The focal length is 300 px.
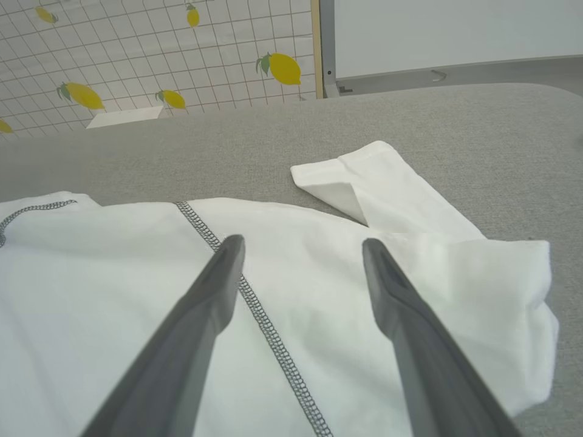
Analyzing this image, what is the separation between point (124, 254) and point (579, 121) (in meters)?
0.446

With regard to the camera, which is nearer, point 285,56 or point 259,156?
point 259,156

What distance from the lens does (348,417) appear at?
0.146 metres

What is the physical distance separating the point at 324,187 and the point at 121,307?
0.563ft

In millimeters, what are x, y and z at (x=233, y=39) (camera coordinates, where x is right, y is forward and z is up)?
(-146, 753, 455)

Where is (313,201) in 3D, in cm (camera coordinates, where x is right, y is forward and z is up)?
(1.9, 25.0, 1.4)

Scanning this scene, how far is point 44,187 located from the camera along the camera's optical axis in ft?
1.028

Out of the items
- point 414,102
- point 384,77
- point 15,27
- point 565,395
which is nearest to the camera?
point 565,395

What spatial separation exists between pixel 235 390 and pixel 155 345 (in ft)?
0.372

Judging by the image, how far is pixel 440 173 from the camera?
0.261 m

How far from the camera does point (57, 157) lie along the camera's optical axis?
1.169 feet

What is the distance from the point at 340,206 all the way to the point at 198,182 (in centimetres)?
13.9

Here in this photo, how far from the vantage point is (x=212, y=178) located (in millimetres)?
289

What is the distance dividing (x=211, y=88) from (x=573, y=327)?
35.22 inches

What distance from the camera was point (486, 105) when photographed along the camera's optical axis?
331 mm

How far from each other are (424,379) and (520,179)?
25.9cm

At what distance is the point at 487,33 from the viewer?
90.0 cm

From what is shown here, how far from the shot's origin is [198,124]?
0.376m

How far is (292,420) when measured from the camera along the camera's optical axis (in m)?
0.149

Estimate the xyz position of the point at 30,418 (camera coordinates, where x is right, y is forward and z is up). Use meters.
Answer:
(-0.145, 0.160, -0.111)

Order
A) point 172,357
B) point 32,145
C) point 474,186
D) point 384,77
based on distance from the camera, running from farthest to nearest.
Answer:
1. point 384,77
2. point 32,145
3. point 474,186
4. point 172,357

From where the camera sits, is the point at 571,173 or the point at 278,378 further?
the point at 571,173
